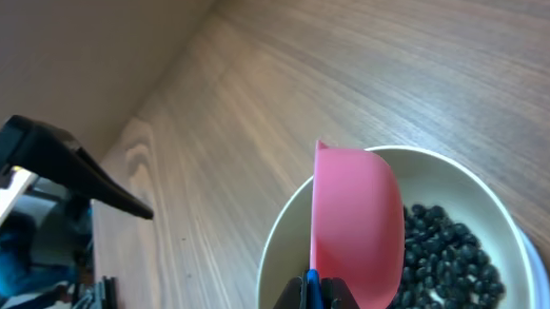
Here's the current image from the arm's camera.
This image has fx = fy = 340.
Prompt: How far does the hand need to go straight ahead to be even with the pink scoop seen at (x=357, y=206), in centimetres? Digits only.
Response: 3.5

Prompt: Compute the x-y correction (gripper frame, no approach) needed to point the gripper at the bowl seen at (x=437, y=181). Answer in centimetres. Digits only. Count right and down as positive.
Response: 7.8, 3.0

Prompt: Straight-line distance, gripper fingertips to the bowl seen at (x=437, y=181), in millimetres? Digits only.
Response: 155

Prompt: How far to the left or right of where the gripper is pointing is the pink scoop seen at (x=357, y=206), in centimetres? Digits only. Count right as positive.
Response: 1.4

